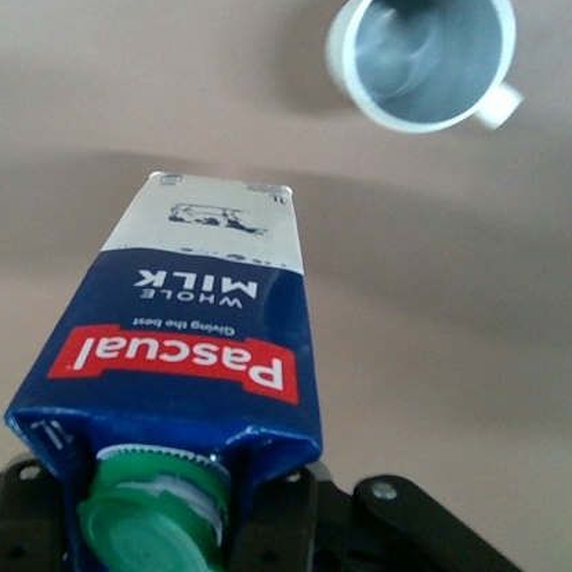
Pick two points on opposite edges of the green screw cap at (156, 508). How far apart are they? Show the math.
True span ≈ 3.1 cm
Edge pixels: (78, 508), (227, 508)
Span in pixels = 227 − 78 = 149 px
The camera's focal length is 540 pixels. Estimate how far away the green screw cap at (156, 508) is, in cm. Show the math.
Distance from the camera = focal length × true span ÷ span in pixels = 540 × 3.1 ÷ 149 = 11.2 cm
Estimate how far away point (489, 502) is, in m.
0.489
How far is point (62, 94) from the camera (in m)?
0.383
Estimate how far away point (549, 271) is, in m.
0.403
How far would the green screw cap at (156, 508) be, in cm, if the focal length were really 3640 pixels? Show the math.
Distance from the camera = focal length × true span ÷ span in pixels = 3640 × 3.1 ÷ 149 = 75.7 cm
